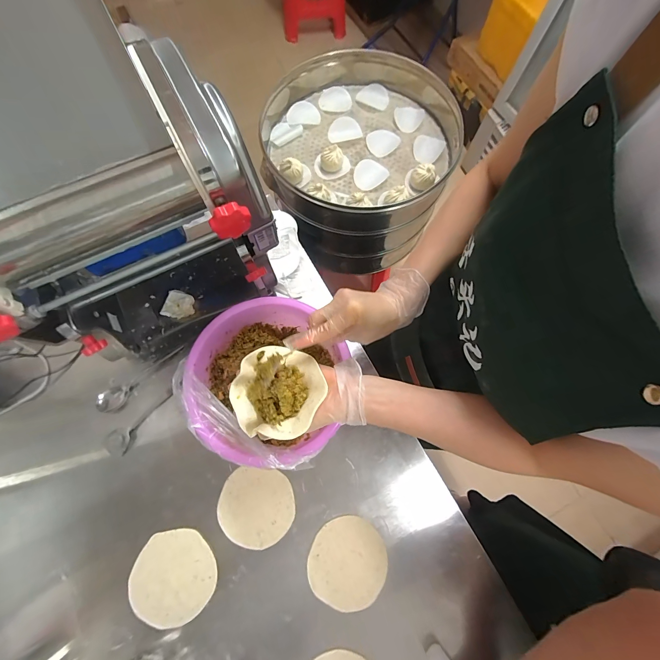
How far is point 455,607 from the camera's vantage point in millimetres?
509

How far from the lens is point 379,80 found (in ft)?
3.019

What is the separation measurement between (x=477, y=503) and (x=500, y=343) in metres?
0.838

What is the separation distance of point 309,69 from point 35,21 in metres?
0.640

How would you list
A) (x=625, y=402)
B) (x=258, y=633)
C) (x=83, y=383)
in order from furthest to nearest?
(x=83, y=383) → (x=258, y=633) → (x=625, y=402)

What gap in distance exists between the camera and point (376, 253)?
2.991ft

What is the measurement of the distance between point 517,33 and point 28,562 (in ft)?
7.562

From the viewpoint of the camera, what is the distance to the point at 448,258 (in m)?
0.402

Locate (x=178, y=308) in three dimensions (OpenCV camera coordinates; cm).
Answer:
(-31.1, -4.5, 63.9)

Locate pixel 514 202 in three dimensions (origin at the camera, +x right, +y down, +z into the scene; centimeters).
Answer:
(16.1, -11.2, 27.2)

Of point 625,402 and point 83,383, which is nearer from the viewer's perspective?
point 625,402

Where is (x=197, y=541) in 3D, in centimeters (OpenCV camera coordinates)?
(-22.8, 36.2, 53.3)

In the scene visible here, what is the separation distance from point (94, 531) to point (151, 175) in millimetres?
811

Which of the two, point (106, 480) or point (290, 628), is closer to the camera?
point (290, 628)

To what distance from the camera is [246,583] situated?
1.691 feet

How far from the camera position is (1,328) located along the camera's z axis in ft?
1.039

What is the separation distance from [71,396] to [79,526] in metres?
0.295

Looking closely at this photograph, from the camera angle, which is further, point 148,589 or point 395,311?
point 148,589

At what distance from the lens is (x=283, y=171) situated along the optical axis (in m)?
0.803

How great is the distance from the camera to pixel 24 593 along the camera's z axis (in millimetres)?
591

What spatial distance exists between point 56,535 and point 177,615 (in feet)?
1.281

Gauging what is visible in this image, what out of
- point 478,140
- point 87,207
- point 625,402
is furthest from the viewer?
point 478,140

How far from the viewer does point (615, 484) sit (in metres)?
0.252
